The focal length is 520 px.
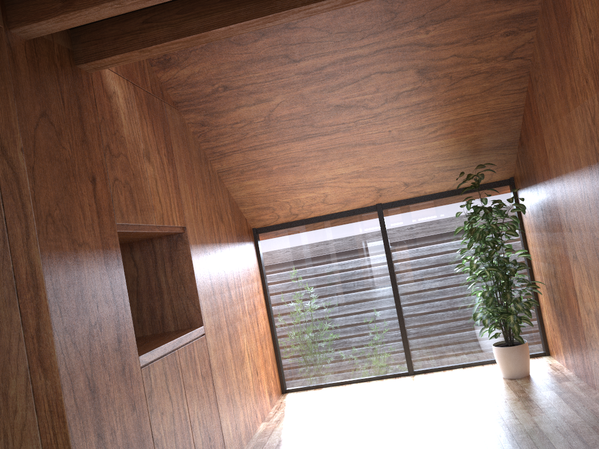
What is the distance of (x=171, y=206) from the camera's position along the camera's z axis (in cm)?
314

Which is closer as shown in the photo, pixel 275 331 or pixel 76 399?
pixel 76 399

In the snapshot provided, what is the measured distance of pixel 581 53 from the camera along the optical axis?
2.65 meters

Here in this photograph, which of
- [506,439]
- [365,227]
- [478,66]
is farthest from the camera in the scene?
[365,227]

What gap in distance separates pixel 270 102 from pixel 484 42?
144cm

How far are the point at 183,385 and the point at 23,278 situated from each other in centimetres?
122

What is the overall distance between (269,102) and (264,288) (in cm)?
192

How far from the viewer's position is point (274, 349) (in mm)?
4815

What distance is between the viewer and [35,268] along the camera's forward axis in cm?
191

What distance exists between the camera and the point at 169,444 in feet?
8.44

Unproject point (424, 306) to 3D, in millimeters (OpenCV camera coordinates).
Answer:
(1041, 708, 4637)

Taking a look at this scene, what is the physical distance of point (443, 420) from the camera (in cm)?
341

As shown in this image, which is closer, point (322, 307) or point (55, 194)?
point (55, 194)

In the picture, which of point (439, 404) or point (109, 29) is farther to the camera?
point (439, 404)

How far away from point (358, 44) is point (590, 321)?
228 centimetres

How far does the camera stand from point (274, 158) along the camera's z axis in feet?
13.3

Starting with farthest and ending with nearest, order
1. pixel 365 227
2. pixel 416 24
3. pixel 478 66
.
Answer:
pixel 365 227
pixel 478 66
pixel 416 24

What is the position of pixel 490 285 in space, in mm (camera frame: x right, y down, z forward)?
(1602, 510, 4552)

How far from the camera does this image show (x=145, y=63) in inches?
125

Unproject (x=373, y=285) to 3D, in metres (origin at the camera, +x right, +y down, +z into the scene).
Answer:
(0.60, 0.52, 4.71)

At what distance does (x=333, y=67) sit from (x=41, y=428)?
257cm

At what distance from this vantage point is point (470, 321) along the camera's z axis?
457 cm

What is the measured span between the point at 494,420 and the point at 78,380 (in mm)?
2487
